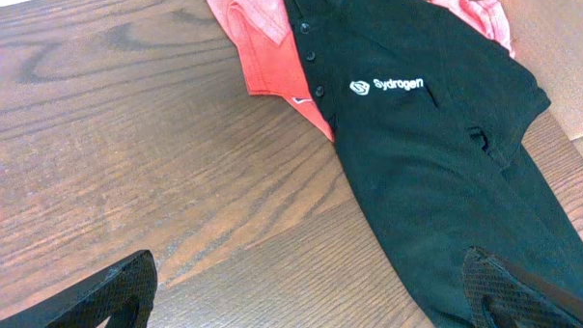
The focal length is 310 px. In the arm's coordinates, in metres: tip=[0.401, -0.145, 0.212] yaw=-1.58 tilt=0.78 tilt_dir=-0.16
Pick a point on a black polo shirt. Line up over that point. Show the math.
Black polo shirt: pixel (430, 102)
Going straight down, the gripper lands at: (273, 273)
Offset right in the picture ≈ 0.168 m
Offset up in the picture ≈ 0.185 m
Picture right, in the arm's axes = (cos(yaw), sin(yaw)) = (cos(-1.58), sin(-1.58)) = (-0.009, -1.000)
Picture up, in the arm's axes = (-sin(yaw), cos(yaw)) = (1.000, -0.009)
Move = offset right · picture right + offset up · picture up = 0.168 · (-0.009, -1.000) + 0.185 · (1.000, -0.009) = (0.183, -0.170) m
Target = tip + move = (0.401, -0.145) + (0.183, -0.170) = (0.584, -0.315) m
Distance to move = √(0.183² + (-0.170)²) = 0.250 m
Lined up before moving (within 0.02 m)? 0.250 ≥ 0.02, so no
